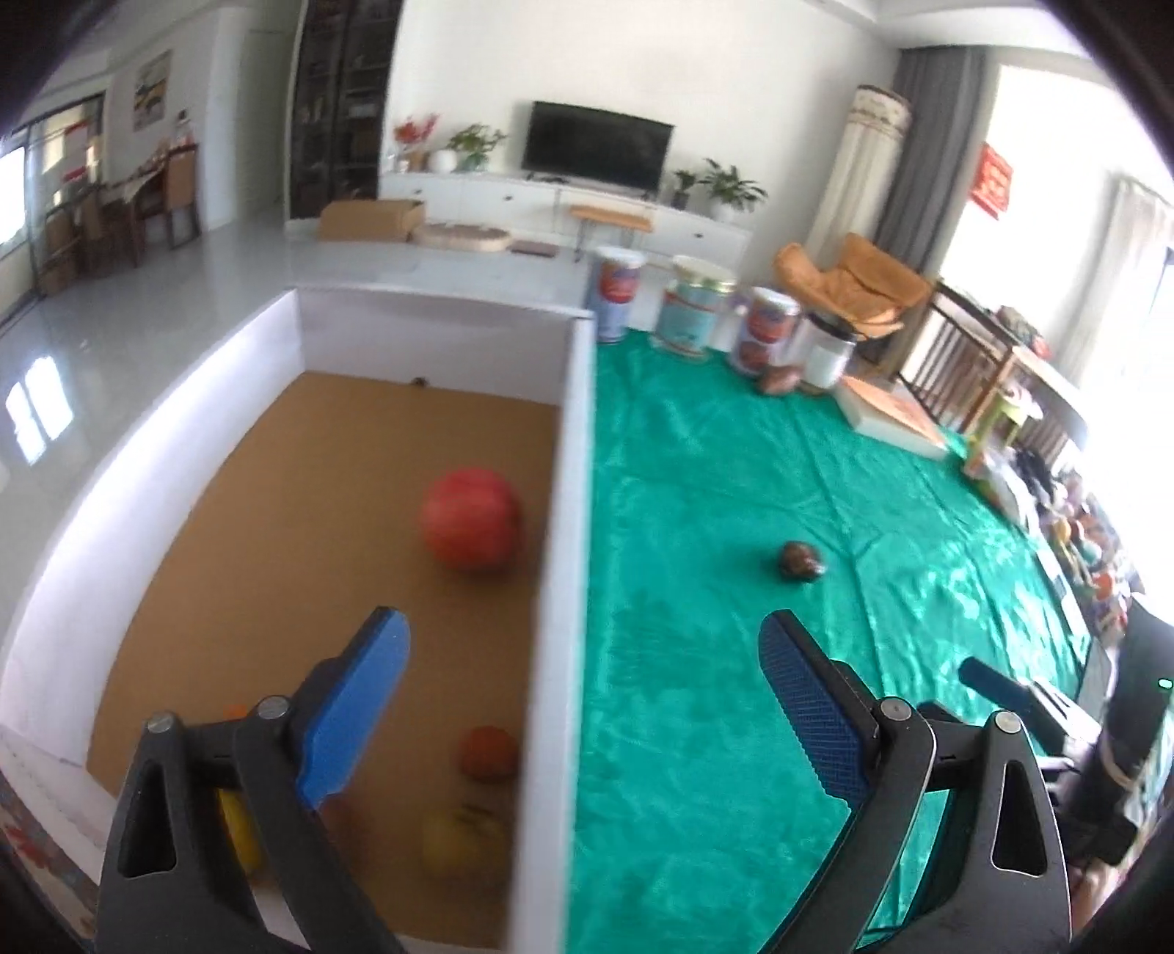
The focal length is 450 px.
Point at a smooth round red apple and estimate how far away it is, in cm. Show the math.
Position in the image: (470, 518)
Endpoints: (471, 468), (471, 570)
Span in pixels = 570 - 468 = 102 px
True span ~ 6.3 cm
Depth = focal length * true span / span in pixels = 450 * 6.3 / 102 = 27.8 cm
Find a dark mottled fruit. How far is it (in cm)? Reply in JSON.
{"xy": [800, 561], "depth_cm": 33.0}
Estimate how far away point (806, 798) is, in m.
0.213
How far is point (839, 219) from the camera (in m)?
2.100
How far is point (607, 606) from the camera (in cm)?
29.8
